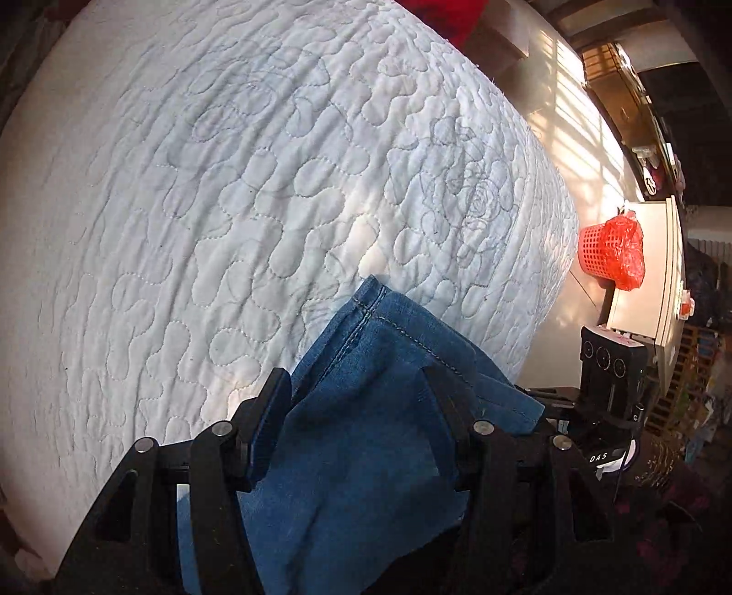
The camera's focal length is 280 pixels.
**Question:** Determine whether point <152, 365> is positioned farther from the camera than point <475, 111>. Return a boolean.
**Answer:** False

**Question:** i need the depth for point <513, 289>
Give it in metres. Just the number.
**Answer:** 0.187

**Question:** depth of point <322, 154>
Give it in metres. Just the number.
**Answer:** 0.131

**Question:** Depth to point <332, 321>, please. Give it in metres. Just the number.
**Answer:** 0.139

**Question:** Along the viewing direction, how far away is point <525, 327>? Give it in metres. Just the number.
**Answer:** 0.195

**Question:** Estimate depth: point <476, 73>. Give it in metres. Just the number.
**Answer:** 0.153

